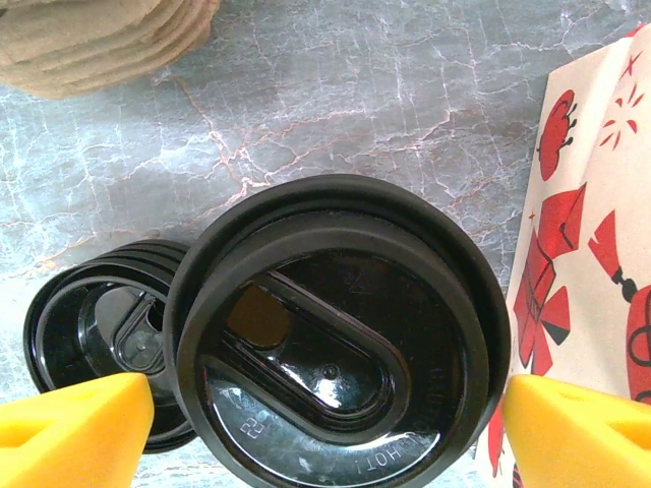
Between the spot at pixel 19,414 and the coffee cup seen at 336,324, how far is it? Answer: 6.2 cm
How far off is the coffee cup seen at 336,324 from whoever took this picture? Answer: 8.9 cm
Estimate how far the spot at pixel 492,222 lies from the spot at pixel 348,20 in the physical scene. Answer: 12.0 cm
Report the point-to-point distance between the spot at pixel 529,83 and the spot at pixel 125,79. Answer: 17.6 cm
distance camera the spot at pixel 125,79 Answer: 14.6 cm
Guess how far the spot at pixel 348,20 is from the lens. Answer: 18.7 cm
